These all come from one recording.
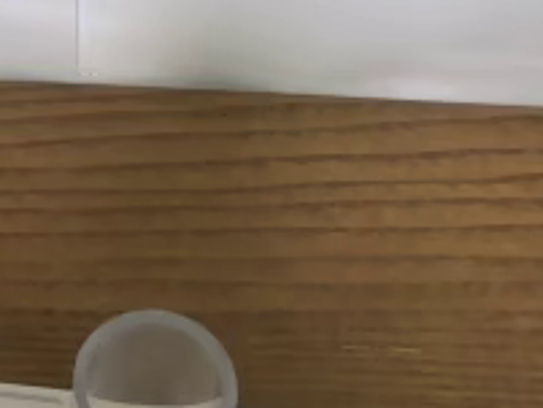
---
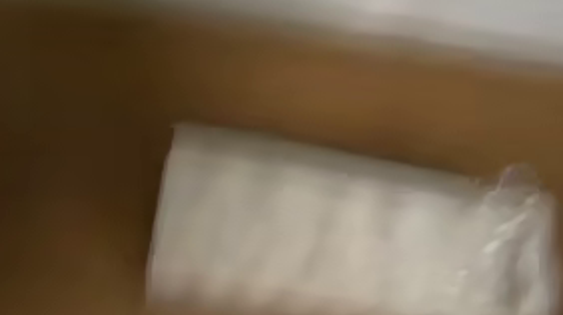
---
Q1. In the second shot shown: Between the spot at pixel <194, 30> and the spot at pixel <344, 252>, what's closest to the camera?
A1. the spot at pixel <344, 252>

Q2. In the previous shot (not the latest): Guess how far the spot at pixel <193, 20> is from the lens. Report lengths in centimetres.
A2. 26.6 centimetres

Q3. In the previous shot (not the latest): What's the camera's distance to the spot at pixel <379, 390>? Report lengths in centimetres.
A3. 24.0 centimetres

